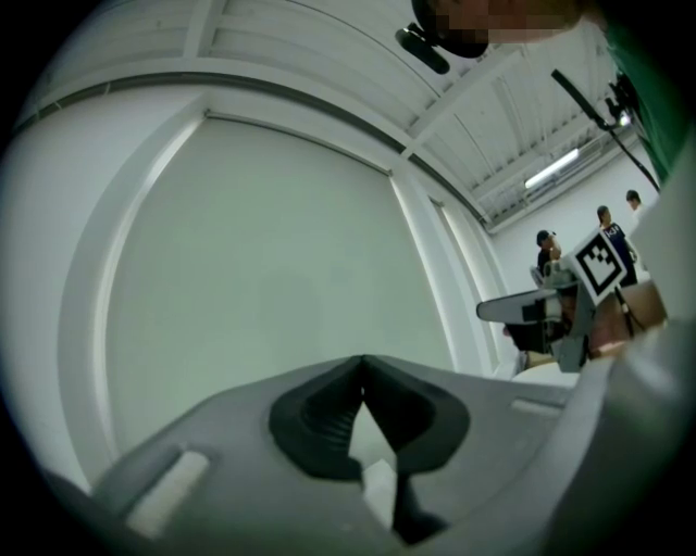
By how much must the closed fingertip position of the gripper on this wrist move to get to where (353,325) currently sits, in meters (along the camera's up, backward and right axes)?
(-0.150, -0.547, 0.002)

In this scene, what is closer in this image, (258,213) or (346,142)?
(258,213)

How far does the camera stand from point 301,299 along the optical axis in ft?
1.923

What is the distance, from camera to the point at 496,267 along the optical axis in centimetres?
233.3

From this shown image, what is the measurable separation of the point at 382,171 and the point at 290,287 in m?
1.617

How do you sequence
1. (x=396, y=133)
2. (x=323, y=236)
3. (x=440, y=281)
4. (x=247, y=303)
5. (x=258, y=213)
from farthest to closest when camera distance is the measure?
(x=396, y=133) → (x=440, y=281) → (x=323, y=236) → (x=258, y=213) → (x=247, y=303)

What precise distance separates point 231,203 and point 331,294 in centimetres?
58.4

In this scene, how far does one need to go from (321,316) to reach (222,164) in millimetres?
905

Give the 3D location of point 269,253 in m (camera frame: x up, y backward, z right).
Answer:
(0.086, -0.588, -0.316)

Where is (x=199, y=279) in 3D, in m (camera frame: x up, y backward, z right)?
(-0.012, -0.418, -0.490)

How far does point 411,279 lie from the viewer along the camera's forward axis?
1.020 metres

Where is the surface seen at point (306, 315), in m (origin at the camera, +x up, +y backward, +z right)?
(-0.143, -0.569, -0.163)

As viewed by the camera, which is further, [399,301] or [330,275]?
[399,301]

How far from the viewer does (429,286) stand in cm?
111.1

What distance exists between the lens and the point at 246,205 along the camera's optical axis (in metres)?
0.609

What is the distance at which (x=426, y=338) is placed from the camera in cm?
87.6

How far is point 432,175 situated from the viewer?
80.36 inches

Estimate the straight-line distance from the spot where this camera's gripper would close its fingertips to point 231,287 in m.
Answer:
0.540

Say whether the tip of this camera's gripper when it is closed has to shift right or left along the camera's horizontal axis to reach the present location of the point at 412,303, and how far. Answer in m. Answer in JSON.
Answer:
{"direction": "right", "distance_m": 0.353}

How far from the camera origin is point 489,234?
359.0 centimetres

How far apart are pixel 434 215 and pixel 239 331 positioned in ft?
5.188

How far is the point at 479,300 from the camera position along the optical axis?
172.7 centimetres

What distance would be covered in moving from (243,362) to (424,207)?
1.552m

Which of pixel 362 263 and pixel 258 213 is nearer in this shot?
pixel 258 213

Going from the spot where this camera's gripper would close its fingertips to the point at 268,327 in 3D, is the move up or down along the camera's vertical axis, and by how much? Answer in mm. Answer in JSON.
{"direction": "down", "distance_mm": 114}

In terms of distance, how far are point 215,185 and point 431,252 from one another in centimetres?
141.9

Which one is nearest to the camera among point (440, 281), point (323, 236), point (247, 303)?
point (247, 303)
